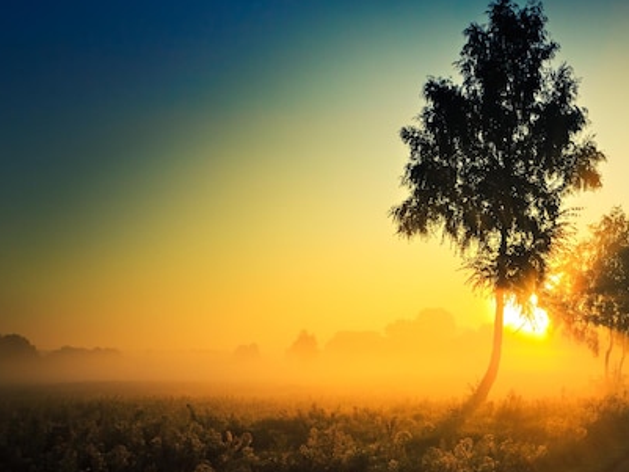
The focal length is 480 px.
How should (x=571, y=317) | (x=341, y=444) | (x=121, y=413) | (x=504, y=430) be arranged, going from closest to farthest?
(x=341, y=444)
(x=504, y=430)
(x=121, y=413)
(x=571, y=317)

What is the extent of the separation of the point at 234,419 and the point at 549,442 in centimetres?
1240

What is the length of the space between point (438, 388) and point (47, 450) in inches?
1944

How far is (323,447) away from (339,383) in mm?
64876

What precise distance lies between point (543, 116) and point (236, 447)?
65.9 ft

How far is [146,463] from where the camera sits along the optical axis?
15.0m

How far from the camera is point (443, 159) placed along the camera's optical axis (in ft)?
78.7

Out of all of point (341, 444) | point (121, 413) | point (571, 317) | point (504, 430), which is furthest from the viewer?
point (571, 317)

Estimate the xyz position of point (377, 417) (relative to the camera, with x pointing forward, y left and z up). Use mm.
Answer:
(20186, -2731, -7777)

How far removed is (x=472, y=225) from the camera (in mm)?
23410

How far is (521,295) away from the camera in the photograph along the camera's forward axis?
23004 mm

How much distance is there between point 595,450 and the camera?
16802 mm

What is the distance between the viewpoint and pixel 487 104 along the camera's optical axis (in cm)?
2320

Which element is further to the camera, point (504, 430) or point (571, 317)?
point (571, 317)

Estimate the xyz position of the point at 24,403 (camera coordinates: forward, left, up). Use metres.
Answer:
(28.83, 15.88, -9.38)

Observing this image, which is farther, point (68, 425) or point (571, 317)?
point (571, 317)

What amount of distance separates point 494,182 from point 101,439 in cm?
1935

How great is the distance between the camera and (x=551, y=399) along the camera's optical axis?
26305mm

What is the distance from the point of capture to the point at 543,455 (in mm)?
14576

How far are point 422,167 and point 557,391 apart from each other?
4012 centimetres

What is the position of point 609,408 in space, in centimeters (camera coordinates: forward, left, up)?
(2224, -1479, -864)

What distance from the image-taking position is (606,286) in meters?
38.8

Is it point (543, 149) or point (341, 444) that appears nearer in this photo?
point (341, 444)
